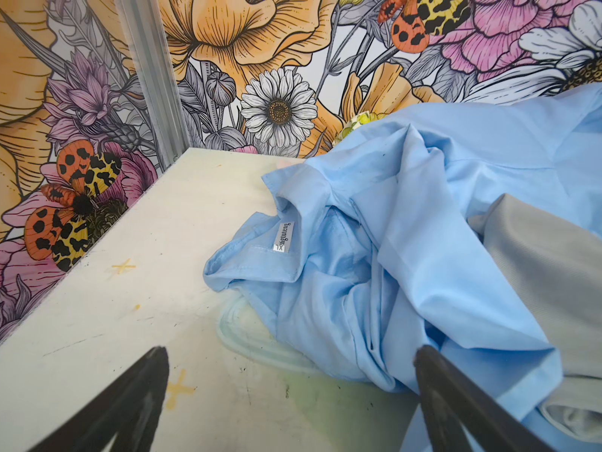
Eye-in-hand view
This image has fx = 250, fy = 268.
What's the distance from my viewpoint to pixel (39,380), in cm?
17.9 centimeters
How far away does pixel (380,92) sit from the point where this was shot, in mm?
385 millimeters
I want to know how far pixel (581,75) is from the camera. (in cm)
34.1 centimeters
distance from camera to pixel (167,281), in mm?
243 millimeters
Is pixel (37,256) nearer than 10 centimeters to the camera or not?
no
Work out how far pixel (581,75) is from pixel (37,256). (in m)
0.693 meters
